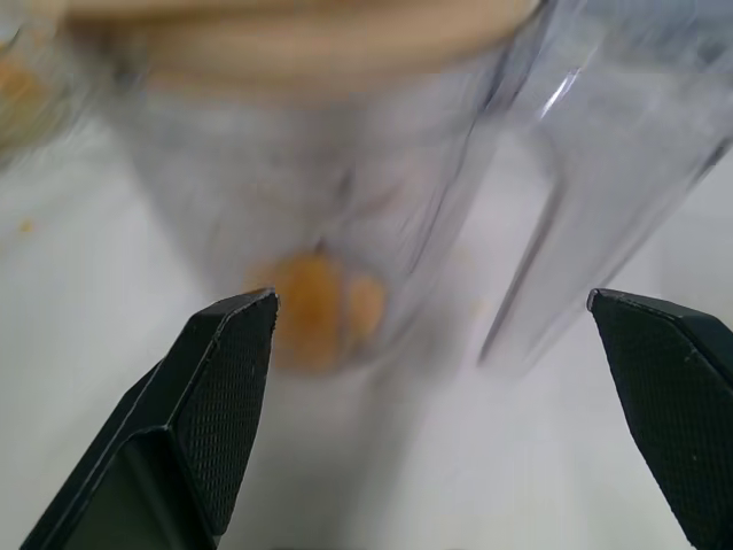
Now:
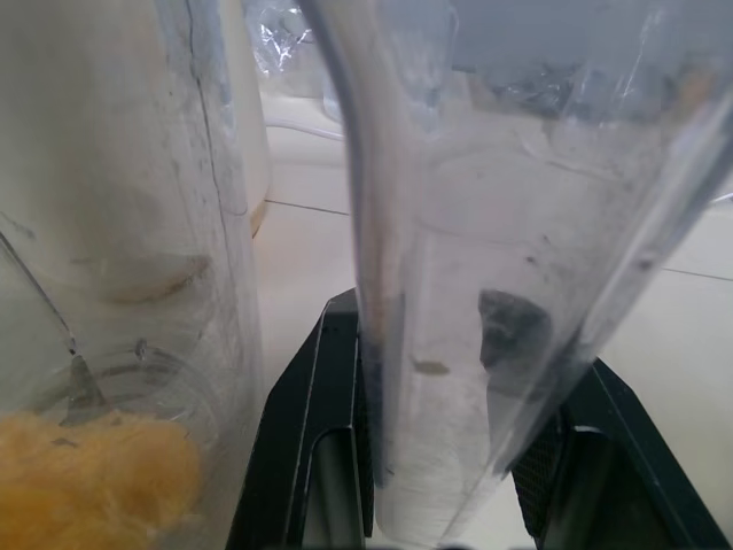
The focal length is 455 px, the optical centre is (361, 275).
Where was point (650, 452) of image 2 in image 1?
on the gripper
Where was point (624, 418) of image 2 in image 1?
on the gripper
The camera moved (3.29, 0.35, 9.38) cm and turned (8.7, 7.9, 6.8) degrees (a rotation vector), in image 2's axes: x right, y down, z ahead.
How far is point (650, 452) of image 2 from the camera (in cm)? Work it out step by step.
Match in image 1: it moves with the camera, so can't triangulate
Depth by eye ≈ 6.0 cm
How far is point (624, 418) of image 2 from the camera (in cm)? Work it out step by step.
Match in image 1: it moves with the camera, so can't triangulate
Depth by eye ≈ 6.3 cm
